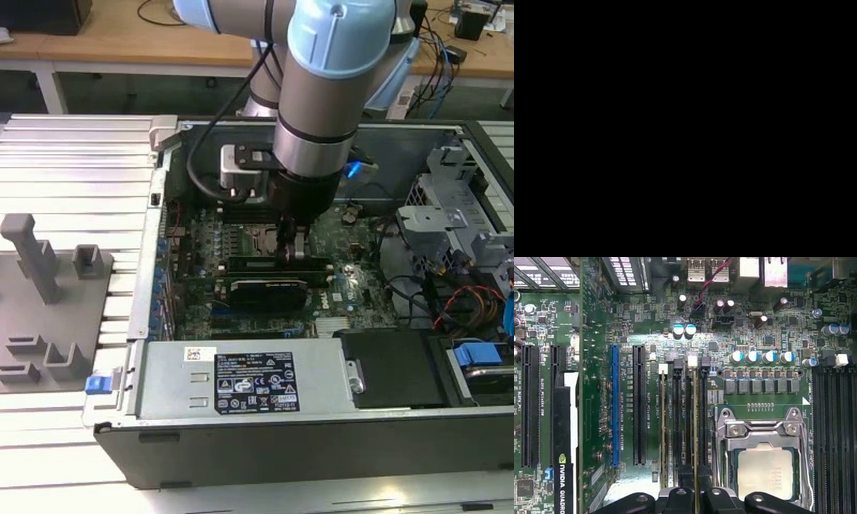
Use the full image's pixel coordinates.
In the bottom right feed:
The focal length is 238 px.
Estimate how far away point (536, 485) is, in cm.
17.8
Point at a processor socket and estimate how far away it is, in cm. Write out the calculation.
Position in the image: (764, 468)
Edge pixels: (737, 472), (793, 470)
Size in the image = √((793 − 737)² + (472 − 470)²) = 56 px
Physical size ≈ 4.3 cm
Distance from the camera = focal length × physical size / size in the image = 238 × 4.3 / 56 = 18.3 cm
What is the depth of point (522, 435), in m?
0.172
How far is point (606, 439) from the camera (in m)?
0.155
